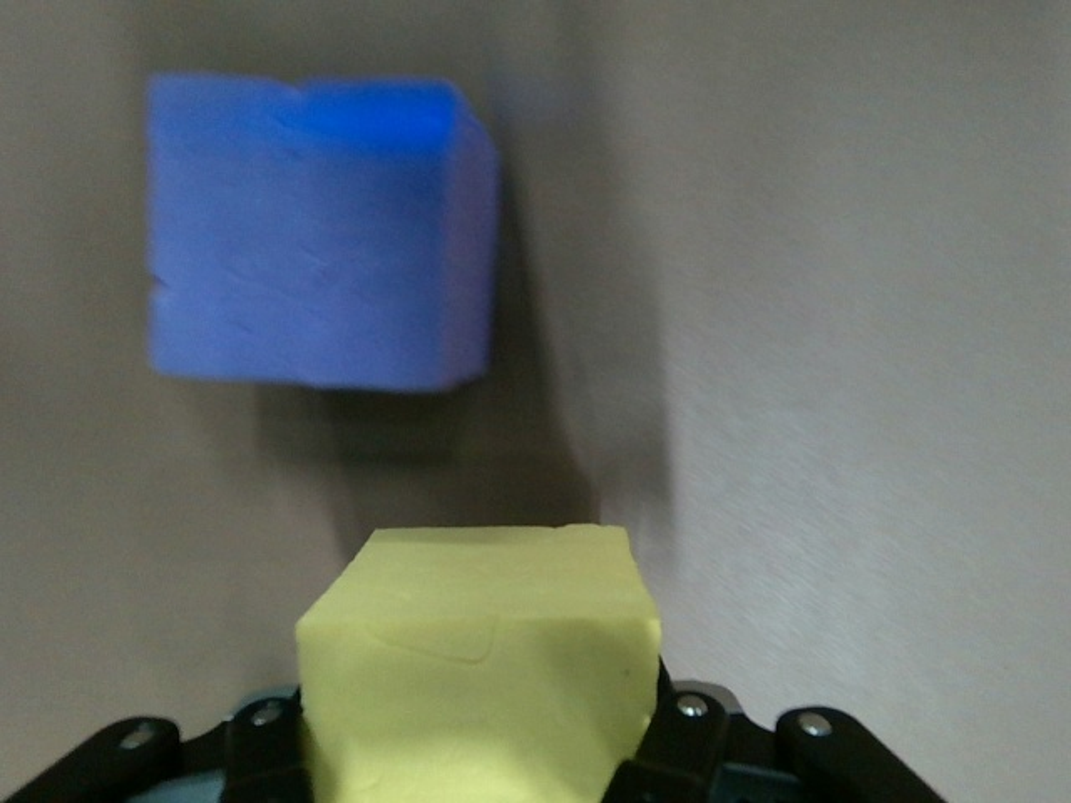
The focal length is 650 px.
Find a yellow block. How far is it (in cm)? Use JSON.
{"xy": [477, 664], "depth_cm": 10.3}
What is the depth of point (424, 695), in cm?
10.3
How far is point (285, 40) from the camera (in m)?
0.172
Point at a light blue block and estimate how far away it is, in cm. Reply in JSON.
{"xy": [325, 209], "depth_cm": 12.1}
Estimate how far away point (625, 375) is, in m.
0.178
